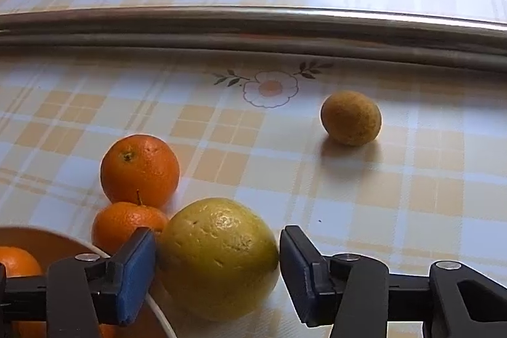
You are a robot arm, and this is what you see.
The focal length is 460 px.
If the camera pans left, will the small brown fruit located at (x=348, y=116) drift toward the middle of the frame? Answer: No
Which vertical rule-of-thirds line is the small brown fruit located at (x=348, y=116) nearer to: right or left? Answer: Right
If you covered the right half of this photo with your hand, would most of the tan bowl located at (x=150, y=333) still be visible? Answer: Yes
